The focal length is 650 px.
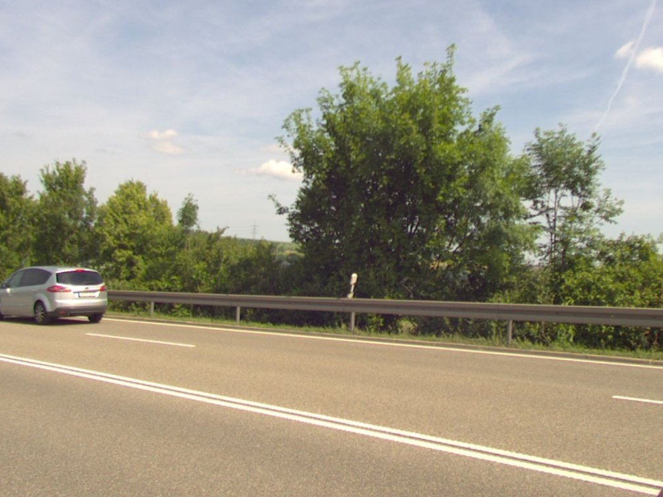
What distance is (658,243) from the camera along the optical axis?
1491 cm

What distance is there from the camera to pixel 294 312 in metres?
19.1

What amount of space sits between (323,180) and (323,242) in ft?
11.1

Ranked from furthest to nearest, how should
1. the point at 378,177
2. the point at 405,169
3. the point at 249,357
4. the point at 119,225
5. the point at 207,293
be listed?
the point at 119,225
the point at 207,293
the point at 405,169
the point at 378,177
the point at 249,357

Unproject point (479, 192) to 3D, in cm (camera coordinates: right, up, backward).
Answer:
(367, 136, -1619)

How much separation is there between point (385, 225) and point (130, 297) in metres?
7.01

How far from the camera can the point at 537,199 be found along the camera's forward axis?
15.4 m

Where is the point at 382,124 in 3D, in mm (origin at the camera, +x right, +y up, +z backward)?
(1306, 3067, -16573)

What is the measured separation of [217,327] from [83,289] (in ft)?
11.6

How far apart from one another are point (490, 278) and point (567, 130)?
3953mm

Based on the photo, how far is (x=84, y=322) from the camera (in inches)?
657

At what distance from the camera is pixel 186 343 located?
13765mm

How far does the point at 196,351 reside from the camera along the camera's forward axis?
1201cm

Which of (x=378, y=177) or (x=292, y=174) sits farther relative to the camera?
(x=292, y=174)

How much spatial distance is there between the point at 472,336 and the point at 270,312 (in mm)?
6691

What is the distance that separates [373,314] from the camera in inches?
582

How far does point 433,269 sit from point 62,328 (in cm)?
1021

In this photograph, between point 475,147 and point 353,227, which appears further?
point 353,227

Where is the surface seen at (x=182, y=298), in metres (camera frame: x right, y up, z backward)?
(-4.40, -1.44, -19.20)

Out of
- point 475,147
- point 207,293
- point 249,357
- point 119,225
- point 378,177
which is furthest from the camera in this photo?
point 119,225

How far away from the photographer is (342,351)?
12.3m

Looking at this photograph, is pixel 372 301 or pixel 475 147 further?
pixel 372 301

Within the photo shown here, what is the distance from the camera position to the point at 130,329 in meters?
17.3
